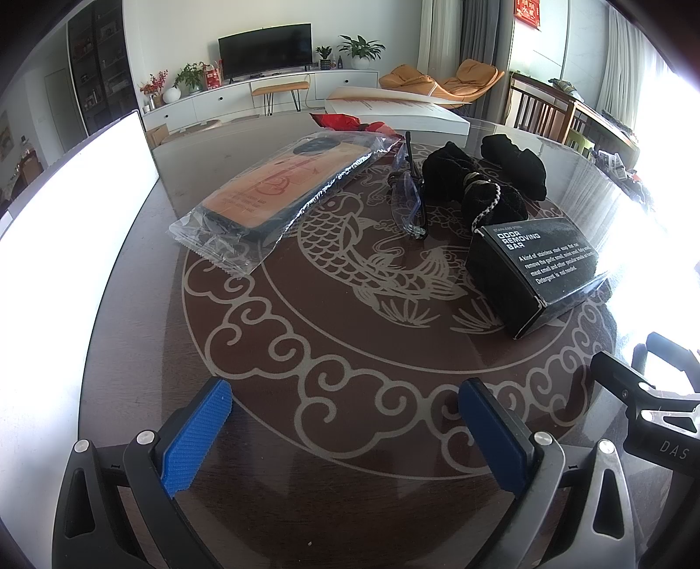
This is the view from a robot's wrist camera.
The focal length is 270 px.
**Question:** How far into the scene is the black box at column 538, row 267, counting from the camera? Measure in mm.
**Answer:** Approximately 107 mm.

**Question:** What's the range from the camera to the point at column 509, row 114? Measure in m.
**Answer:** Approximately 1.337 m.

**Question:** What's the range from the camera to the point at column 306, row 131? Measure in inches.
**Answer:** Approximately 11.1 in.

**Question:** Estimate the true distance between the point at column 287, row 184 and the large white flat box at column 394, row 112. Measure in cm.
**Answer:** Approximately 20.5 cm.

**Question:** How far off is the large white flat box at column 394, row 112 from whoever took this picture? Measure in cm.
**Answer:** Approximately 27.3 cm.

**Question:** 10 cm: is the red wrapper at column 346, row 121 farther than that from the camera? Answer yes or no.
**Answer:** Yes.

